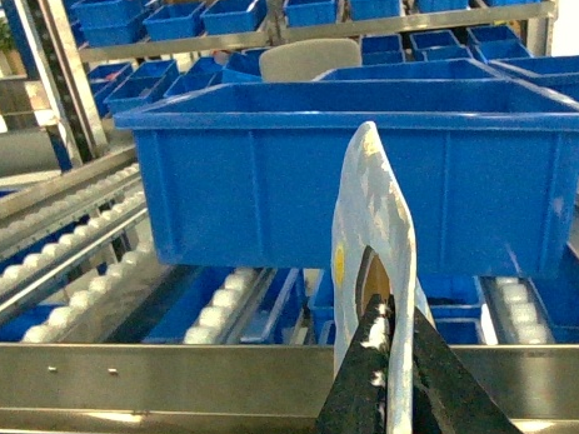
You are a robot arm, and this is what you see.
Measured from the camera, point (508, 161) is 455 mm away.
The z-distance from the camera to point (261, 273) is 616 mm.
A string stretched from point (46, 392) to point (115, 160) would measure 879 mm.
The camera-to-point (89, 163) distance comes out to 1206 mm.
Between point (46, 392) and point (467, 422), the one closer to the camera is point (467, 422).
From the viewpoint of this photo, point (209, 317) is 514 mm away.
